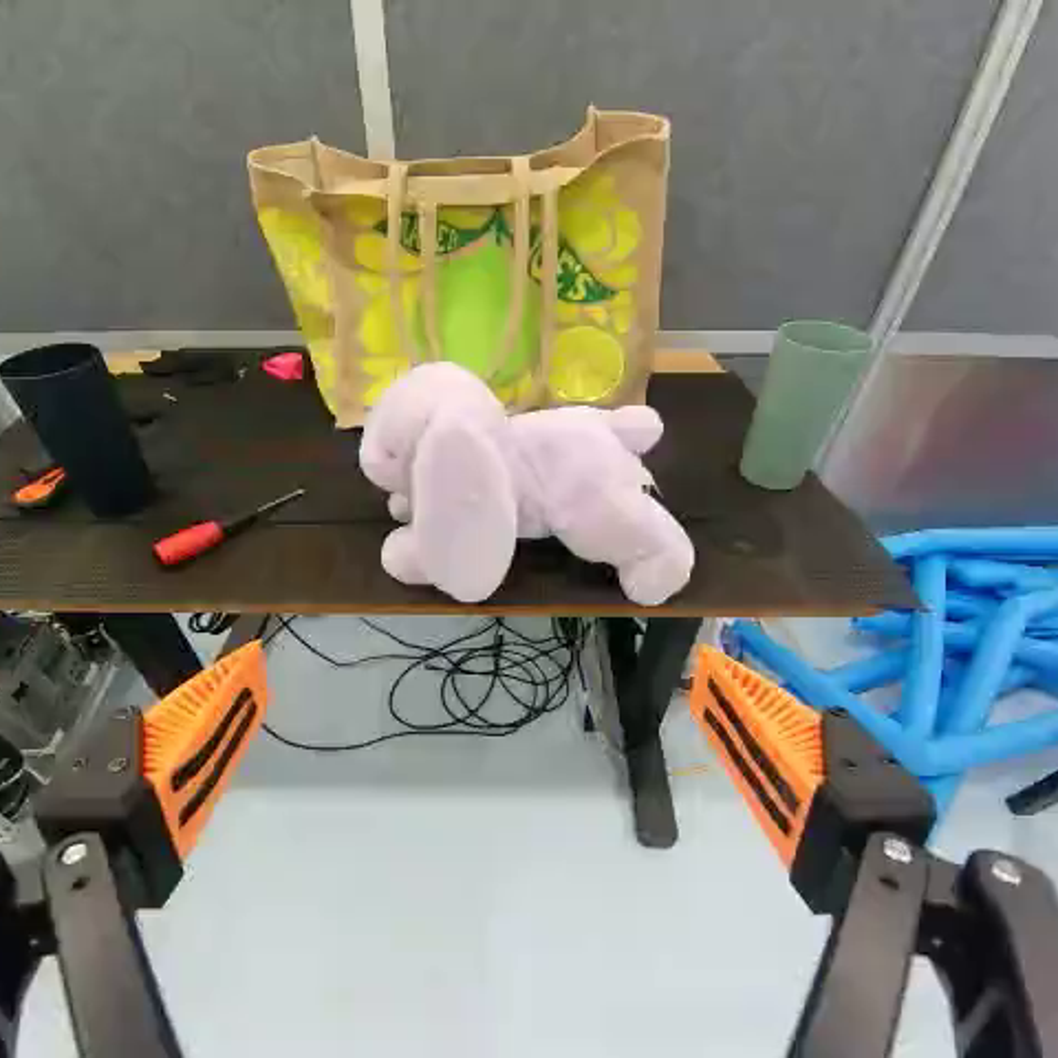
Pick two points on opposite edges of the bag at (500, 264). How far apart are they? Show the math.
Real span ≈ 46.5 cm
Opposite edges: (286, 282), (659, 252)
Apparent span = √((659 - 286)² + (282 - 252)²) = 374 px
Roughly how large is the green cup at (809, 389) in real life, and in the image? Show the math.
Real span ≈ 17.9 cm
Opposite edges: (780, 488), (829, 323)
Apparent span = √((829 - 780)² + (488 - 323)²) = 172 px
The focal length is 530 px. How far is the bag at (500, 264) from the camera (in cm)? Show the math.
Distance from the camera = focal length × real span / apparent span = 530 × 46.5 / 374 = 65.9 cm
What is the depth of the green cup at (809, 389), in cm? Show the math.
Distance from the camera = focal length × real span / apparent span = 530 × 17.9 / 172 = 55.2 cm
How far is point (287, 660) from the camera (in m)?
1.225
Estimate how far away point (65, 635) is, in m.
1.001
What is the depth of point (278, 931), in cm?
85.0
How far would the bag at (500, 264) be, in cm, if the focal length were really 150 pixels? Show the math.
Distance from the camera = focal length × real span / apparent span = 150 × 46.5 / 374 = 18.6 cm
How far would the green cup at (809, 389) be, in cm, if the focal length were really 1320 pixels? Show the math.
Distance from the camera = focal length × real span / apparent span = 1320 × 17.9 / 172 = 137.4 cm
